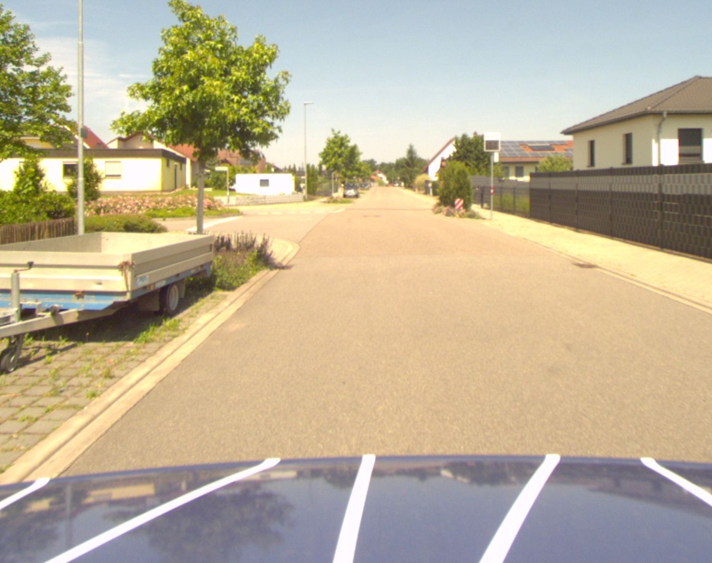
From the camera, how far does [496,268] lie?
1091 cm

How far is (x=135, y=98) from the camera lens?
892 centimetres

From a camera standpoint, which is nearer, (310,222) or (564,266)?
(564,266)

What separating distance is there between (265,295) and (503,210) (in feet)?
68.7

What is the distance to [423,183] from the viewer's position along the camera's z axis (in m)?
78.3

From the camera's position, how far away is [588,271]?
420 inches

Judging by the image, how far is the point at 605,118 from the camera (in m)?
28.4

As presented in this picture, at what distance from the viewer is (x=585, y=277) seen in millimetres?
10176

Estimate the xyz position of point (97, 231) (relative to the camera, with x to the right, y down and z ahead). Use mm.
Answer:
(-7484, -1518, 16037)

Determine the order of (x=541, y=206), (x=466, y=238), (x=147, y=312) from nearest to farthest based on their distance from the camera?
(x=147, y=312), (x=466, y=238), (x=541, y=206)

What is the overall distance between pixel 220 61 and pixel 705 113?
68.1 feet

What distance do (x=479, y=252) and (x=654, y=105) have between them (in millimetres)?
16967

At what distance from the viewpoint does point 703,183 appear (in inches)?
393

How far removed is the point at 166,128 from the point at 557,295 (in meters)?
6.75

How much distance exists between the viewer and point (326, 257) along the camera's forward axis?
12.5 metres

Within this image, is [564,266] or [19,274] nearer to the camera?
[19,274]

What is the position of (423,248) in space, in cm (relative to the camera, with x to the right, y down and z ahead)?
(175, -87, 1381)

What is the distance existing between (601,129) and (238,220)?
17542mm

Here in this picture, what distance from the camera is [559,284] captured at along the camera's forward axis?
30.6ft

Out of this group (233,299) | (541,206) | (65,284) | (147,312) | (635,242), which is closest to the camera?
(65,284)

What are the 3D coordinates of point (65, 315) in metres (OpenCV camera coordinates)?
(-2.69, 0.28, 5.26)

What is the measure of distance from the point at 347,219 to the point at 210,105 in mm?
15324

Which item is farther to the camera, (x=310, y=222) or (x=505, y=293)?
(x=310, y=222)
